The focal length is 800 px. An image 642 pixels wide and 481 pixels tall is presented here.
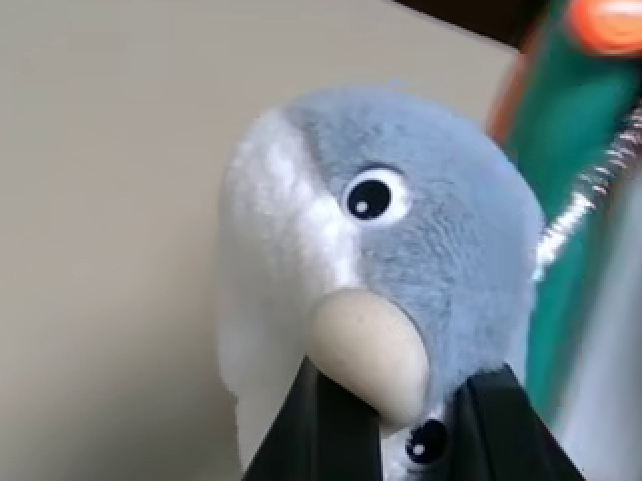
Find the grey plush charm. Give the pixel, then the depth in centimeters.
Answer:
(366,281), 11.2 centimeters

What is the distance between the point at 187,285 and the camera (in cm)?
35.7

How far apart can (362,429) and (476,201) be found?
40 mm

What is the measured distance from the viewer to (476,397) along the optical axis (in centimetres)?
10.8

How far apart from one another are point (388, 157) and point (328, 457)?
0.047 metres

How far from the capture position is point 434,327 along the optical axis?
0.362 feet

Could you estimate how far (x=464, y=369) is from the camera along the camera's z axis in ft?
0.369

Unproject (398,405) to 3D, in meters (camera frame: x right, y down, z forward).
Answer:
(0.010, 0.022, 0.103)

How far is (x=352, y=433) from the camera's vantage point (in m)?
0.098

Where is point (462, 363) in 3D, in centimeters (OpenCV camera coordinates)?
(2.0, 1.8, 11.2)

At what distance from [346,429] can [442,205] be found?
0.037m

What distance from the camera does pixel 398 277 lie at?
112 millimetres

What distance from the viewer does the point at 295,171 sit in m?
0.121

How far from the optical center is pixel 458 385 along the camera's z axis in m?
0.112
